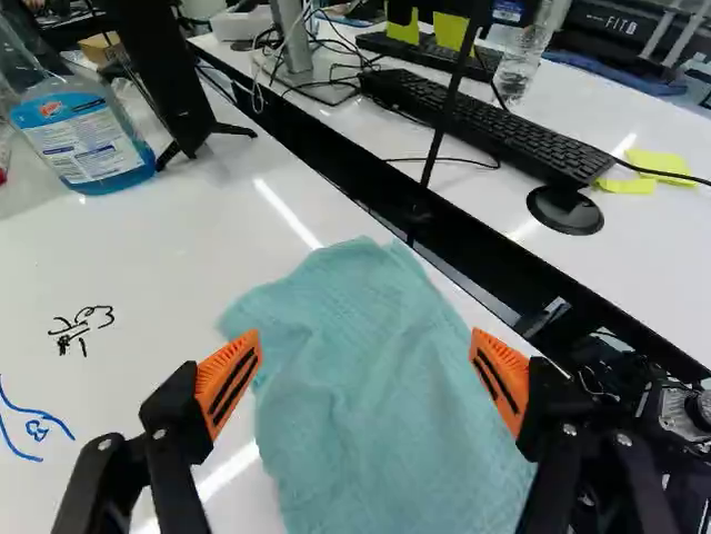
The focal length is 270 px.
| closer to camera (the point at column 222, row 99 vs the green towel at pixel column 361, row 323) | The green towel at pixel column 361, row 323. |
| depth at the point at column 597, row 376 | 77.9 centimeters. |
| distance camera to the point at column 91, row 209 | 33.6 centimeters. |
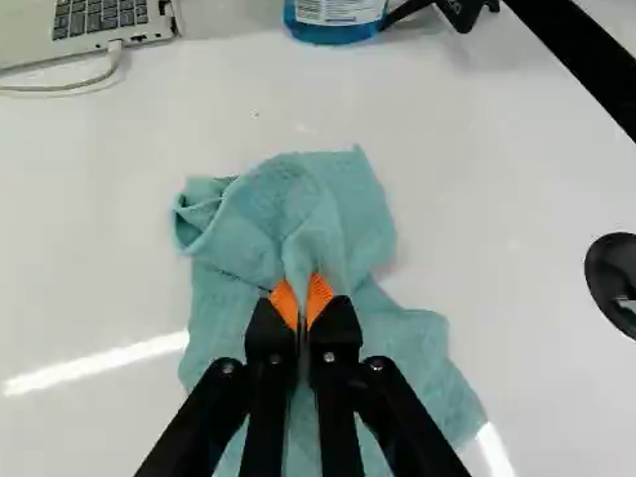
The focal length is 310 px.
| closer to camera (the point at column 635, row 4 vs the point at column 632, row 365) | The point at column 632, row 365. |
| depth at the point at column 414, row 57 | 33.4 centimeters. |
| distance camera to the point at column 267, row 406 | 10.8 centimeters. |
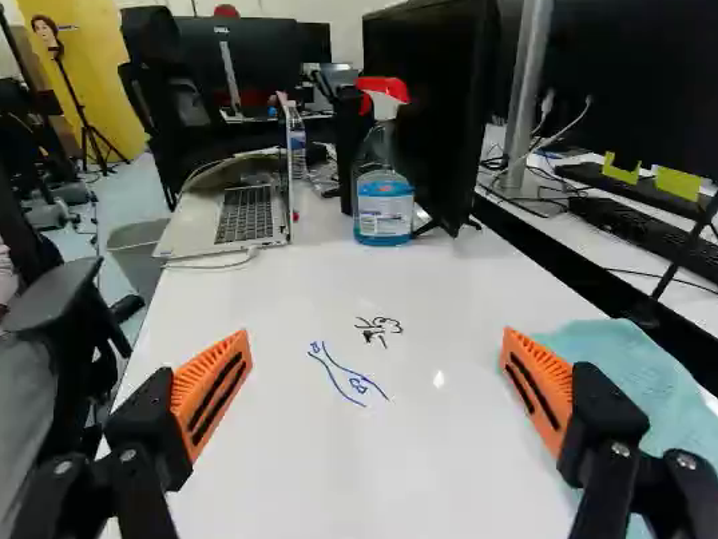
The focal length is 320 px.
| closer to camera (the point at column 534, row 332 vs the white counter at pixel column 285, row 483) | The white counter at pixel column 285, row 483. |
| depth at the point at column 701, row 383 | 37.3 centimeters. |
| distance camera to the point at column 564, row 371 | 13.0 centimeters. |
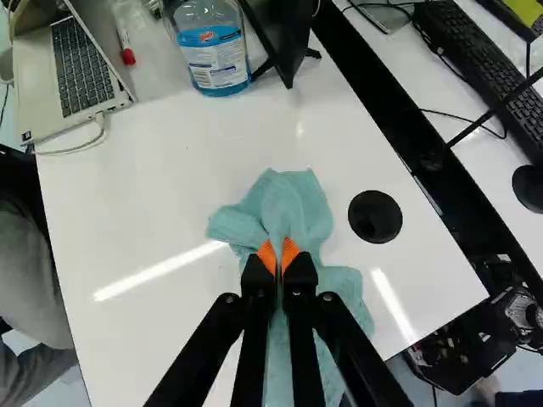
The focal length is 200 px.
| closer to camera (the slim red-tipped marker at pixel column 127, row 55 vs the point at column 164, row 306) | The point at column 164, row 306. |
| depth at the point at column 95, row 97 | 37.1 centimeters. |
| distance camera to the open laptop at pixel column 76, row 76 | 38.1 centimeters. |
